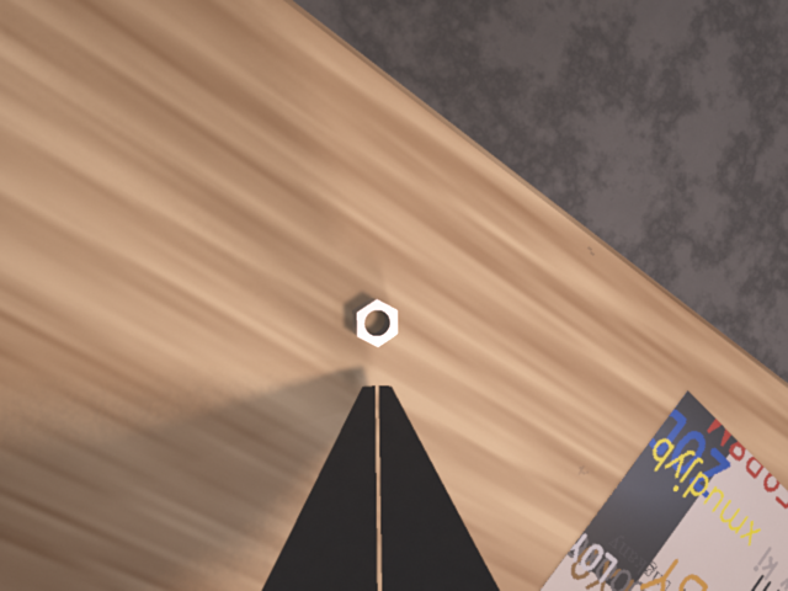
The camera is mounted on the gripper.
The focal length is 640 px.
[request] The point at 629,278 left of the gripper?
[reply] nope
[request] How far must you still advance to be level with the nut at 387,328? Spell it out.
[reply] one centimetre
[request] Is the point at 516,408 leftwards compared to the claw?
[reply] nope
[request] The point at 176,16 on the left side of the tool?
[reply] yep
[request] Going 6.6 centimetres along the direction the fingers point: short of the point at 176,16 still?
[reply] nope
